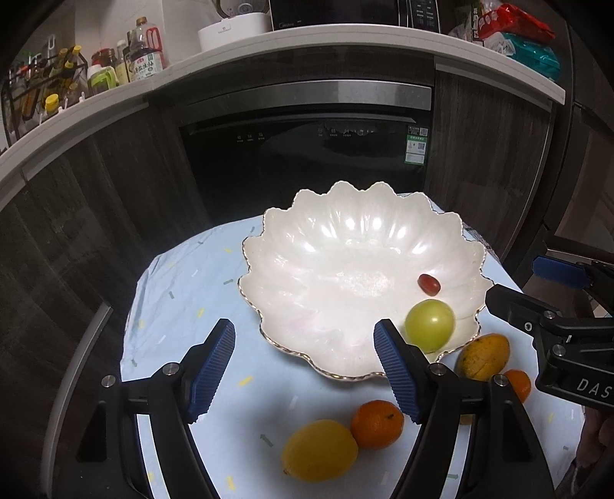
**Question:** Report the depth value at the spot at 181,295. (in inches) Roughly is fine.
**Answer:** Looks like 12 inches.

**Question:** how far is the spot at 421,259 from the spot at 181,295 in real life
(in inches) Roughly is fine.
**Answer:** They're about 13 inches apart.

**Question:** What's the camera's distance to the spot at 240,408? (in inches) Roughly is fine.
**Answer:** Maybe 8 inches.

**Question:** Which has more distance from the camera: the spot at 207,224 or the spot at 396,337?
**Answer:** The spot at 207,224 sits farther back.

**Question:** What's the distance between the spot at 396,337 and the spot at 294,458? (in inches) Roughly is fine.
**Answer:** Around 5 inches, point to point.

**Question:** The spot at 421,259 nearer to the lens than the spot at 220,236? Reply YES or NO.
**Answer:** YES

